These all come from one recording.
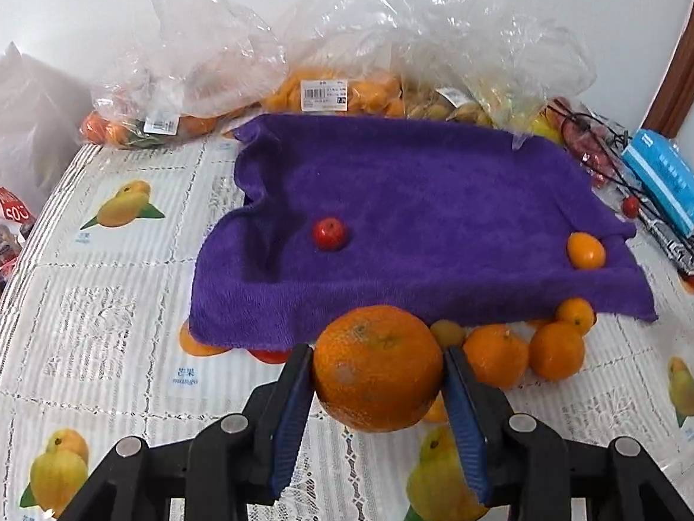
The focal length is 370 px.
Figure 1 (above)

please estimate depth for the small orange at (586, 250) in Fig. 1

28.2cm

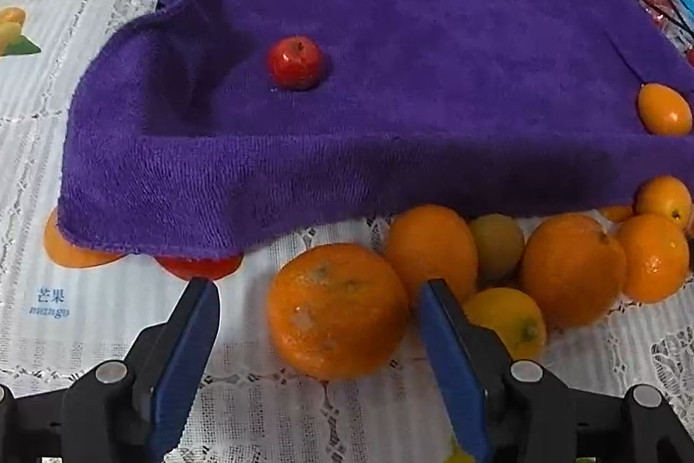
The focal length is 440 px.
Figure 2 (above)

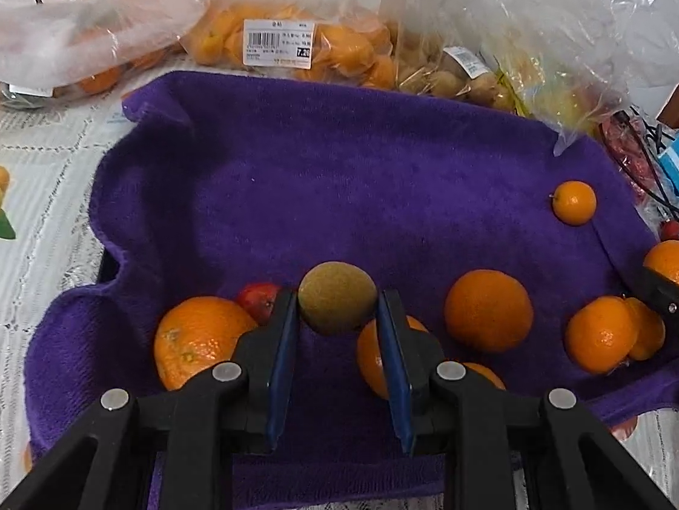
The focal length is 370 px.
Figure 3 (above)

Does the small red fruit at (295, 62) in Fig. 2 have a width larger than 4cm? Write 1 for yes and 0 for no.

0

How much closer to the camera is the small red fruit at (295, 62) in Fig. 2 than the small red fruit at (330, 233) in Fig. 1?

7.8cm

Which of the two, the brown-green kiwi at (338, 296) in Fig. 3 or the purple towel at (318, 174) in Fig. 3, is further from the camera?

the purple towel

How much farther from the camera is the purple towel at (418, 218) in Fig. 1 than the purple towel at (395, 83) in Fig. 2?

10.4cm

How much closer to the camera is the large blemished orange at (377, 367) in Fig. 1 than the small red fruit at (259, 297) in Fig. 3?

3.9cm

